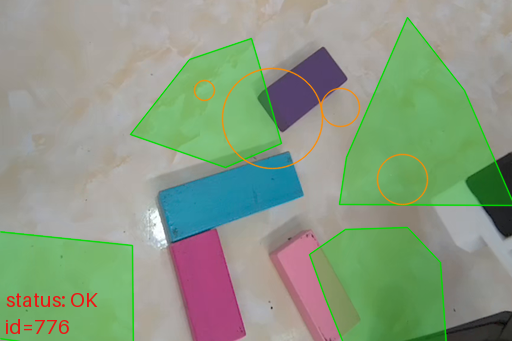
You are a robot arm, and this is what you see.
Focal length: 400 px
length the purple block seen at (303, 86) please Approximately 64 millimetres.
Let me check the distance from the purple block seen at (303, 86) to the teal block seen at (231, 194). Roughly 89 millimetres in a straight line.
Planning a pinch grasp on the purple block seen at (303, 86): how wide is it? Roughly 29 millimetres.
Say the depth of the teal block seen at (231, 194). The camera is 249 millimetres from the teal block seen at (231, 194).
